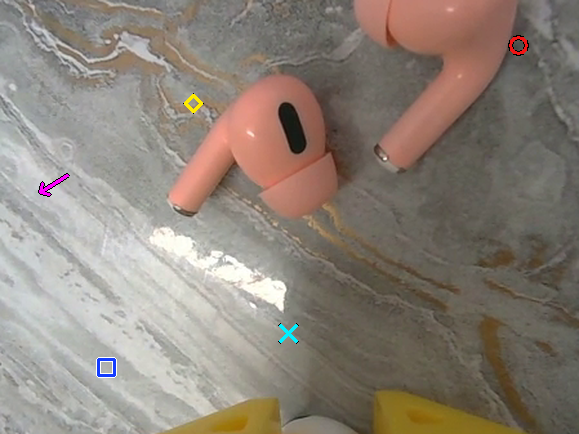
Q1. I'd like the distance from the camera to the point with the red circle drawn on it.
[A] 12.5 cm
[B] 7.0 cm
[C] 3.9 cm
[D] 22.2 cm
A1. B

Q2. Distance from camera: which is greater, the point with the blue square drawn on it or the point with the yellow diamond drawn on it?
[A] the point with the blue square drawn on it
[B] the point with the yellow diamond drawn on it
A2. A

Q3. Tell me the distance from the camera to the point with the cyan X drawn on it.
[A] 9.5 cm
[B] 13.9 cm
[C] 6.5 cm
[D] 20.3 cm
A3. A

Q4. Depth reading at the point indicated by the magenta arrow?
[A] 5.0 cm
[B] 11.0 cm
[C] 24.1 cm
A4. B

